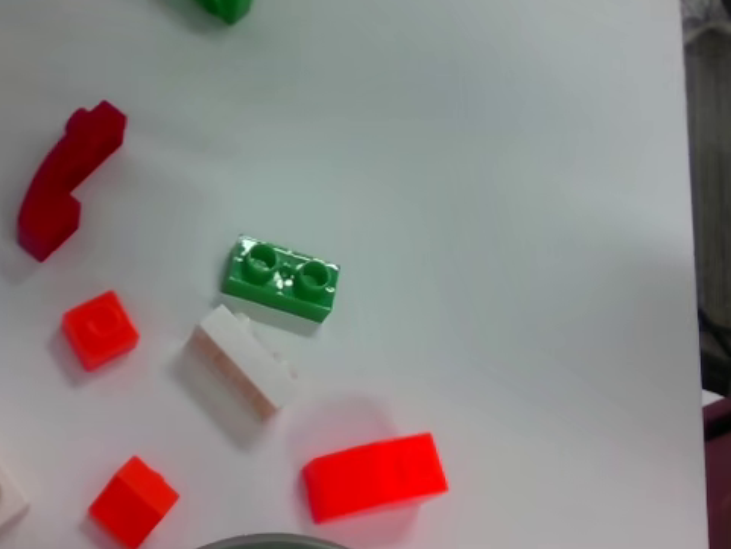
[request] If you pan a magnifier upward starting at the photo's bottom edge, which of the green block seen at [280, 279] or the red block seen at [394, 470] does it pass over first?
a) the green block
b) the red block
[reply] b)
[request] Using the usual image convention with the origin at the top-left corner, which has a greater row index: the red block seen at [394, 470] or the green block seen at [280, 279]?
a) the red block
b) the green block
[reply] a)
